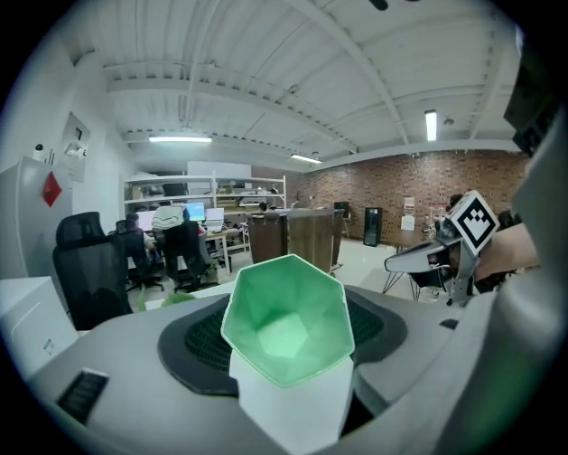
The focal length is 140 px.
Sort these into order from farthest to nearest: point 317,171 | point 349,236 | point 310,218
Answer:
1. point 317,171
2. point 349,236
3. point 310,218

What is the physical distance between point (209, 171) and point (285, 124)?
3.81 metres

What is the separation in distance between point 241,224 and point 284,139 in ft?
8.19

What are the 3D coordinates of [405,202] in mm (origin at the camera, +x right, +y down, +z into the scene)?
(2930, -586, 2586)

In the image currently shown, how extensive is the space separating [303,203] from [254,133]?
3460mm

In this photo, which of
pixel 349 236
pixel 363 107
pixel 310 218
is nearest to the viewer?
pixel 310 218

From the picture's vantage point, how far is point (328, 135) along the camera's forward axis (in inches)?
104.51

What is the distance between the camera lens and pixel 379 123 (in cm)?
210.3

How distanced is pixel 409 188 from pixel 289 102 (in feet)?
11.10

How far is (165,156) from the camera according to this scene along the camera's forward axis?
8.047ft

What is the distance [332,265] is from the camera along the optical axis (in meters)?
2.03

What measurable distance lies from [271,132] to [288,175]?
3.48 m

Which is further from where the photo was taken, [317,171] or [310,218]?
[317,171]

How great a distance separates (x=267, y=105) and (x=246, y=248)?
309.8 cm

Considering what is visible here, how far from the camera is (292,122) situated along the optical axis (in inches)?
95.49

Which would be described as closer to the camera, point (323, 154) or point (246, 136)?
point (246, 136)

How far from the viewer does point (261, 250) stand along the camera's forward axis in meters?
1.32

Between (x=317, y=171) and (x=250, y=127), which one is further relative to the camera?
(x=317, y=171)

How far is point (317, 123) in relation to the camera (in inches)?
94.08

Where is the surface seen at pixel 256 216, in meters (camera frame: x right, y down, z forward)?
(-0.256, -0.102, 1.266)

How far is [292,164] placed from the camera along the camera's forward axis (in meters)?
4.78

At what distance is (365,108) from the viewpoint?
172.1 cm

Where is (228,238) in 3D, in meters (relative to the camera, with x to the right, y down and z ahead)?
(-1.503, 0.302, 3.570)
